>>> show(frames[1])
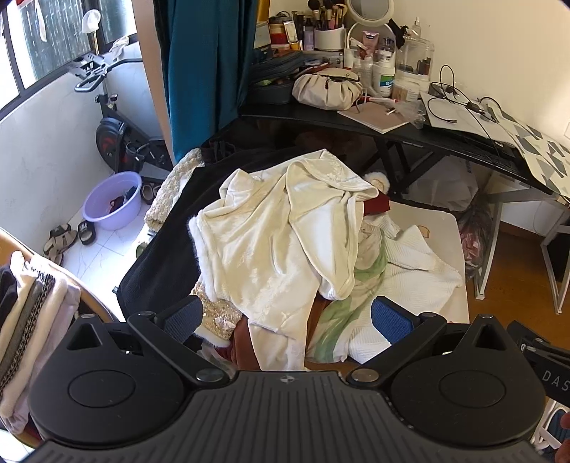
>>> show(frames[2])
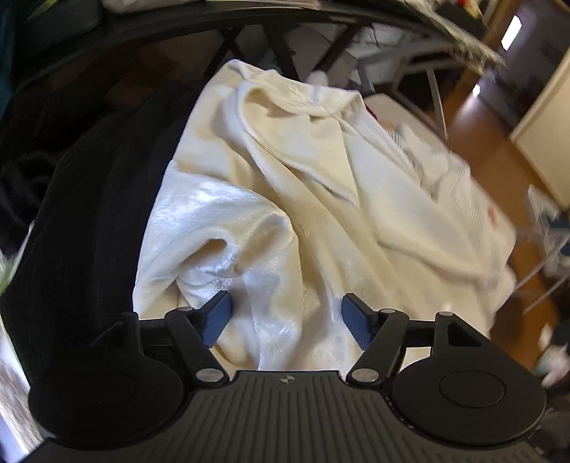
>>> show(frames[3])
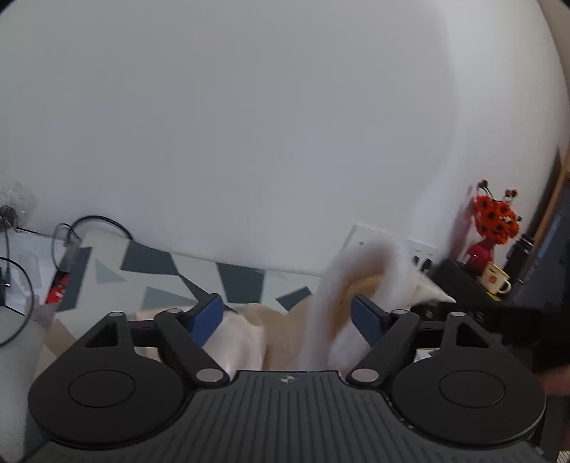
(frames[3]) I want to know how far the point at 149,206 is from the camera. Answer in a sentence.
The point at 149,206 sits about 0.433 meters away.
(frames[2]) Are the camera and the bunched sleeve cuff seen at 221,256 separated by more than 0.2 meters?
nope
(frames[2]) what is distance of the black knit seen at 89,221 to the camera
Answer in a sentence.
It's about 0.144 meters away.
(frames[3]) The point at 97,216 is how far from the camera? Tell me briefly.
Around 0.397 meters.
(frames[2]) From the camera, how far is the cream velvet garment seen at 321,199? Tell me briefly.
Roughly 0.197 meters.
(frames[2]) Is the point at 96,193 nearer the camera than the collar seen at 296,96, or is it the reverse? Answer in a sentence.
It looks like the point at 96,193 is nearer.
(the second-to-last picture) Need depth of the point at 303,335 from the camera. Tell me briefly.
Maybe 0.141 meters.
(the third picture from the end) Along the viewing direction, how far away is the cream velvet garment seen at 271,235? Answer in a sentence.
I'd say 0.565 meters.
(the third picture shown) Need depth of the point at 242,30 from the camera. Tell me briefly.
Around 0.349 meters.
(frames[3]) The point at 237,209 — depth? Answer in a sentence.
The depth is 0.501 meters.
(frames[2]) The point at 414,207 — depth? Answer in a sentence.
The depth is 0.240 meters.
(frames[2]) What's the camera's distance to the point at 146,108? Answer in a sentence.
The camera is 0.228 meters from the point at 146,108.
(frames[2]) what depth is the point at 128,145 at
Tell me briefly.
Looks like 0.194 meters.
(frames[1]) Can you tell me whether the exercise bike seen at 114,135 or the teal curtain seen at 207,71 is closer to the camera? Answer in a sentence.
The teal curtain is nearer.
